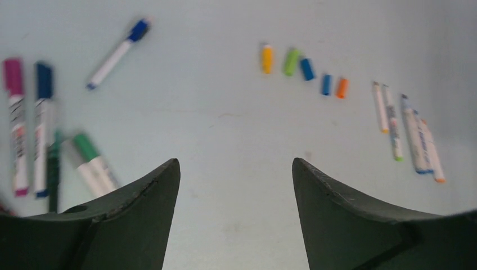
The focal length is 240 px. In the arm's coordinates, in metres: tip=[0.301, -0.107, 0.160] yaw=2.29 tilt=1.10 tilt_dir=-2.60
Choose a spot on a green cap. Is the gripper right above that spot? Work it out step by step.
Green cap: at (88, 152)
Where the gripper would land: (197, 173)
Offset right in the image ≈ -0.117 m
Offset up in the image ≈ 0.021 m
Image right, in the arm's axes = (cos(yaw), sin(yaw)) = (cos(2.29), sin(2.29)) = (-0.659, 0.752)
Image up, in the arm's axes = (-sin(yaw), cos(yaw)) = (-0.752, -0.659)
Move = offset right * image right + offset up * image up = -0.117 * (-0.659, 0.752) + 0.021 * (-0.752, -0.659) = (0.061, -0.102) m
New position = tip + move = (0.301, -0.107) + (0.061, -0.102) = (0.362, -0.209) m
Distance to move = sqrt(0.061^2 + (-0.102)^2) = 0.119 m
Lined up (within 0.02 m)? 0.119 >= 0.02, so no
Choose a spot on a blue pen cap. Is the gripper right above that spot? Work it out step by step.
Blue pen cap: at (44, 68)
Where the gripper would land: (197, 173)
Offset right in the image ≈ -0.167 m
Offset up in the image ≈ 0.108 m
Image right, in the arm's axes = (cos(yaw), sin(yaw)) = (cos(2.29), sin(2.29)) = (-0.659, 0.752)
Image up, in the arm's axes = (-sin(yaw), cos(yaw)) = (-0.752, -0.659)
Move = offset right * image right + offset up * image up = -0.167 * (-0.659, 0.752) + 0.108 * (-0.752, -0.659) = (0.029, -0.197) m
New position = tip + move = (0.301, -0.107) + (0.029, -0.197) = (0.330, -0.304) m
Distance to move = sqrt(0.029^2 + (-0.197)^2) = 0.199 m
Lined up (within 0.02 m)? 0.199 >= 0.02, so no
